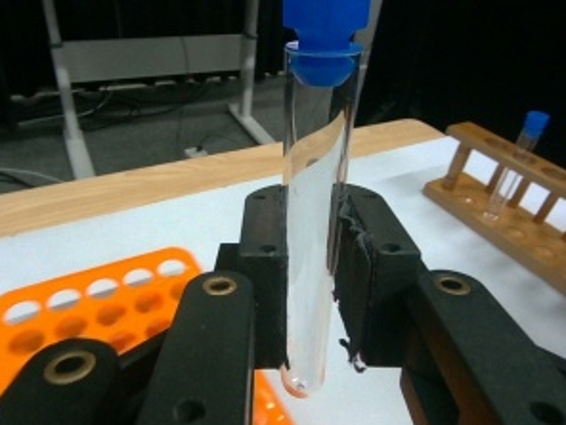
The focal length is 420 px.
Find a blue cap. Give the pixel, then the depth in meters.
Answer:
(326, 12), 0.059 meters

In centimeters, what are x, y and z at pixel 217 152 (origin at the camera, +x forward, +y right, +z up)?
(172.2, -27.6, 25.1)

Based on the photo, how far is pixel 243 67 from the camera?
1800 mm

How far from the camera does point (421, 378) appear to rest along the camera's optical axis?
0.075m

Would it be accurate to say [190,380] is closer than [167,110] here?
Yes

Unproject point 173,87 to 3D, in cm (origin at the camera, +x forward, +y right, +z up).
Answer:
(217.5, -58.4, 66.4)

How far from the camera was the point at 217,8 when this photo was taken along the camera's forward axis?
198.4cm

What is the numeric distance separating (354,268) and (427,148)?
53.0 centimetres

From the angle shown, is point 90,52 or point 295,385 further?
point 90,52

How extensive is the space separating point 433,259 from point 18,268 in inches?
13.96

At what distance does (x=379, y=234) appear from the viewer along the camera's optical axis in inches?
3.13

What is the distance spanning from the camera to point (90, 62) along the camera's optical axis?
151.6cm

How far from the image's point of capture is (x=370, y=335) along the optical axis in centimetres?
8.1

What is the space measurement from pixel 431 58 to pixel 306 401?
127.0 cm

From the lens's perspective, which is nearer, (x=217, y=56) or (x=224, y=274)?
(x=224, y=274)

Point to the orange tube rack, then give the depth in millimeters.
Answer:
(88, 311), 242 millimeters

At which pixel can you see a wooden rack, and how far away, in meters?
(557, 228), 0.429 meters

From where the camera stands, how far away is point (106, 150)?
5.338 ft

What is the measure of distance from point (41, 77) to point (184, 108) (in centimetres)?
66.4

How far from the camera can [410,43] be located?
1346 millimetres
